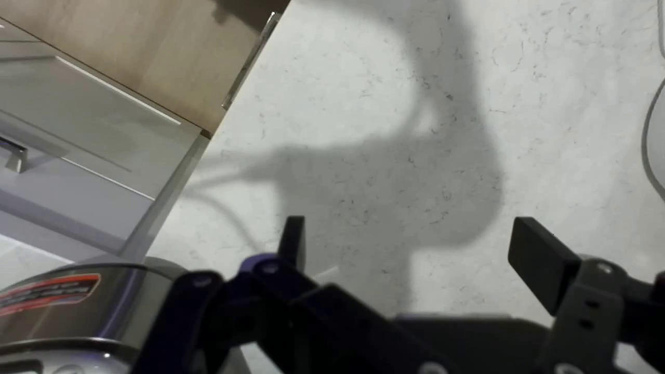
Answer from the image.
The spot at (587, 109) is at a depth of 42.8 centimeters.
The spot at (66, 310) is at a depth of 27.7 centimeters.
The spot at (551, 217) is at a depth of 47.1 centimeters.
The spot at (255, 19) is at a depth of 117.9 centimeters.
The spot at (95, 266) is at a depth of 33.2 centimeters.
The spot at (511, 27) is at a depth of 38.0 centimeters.
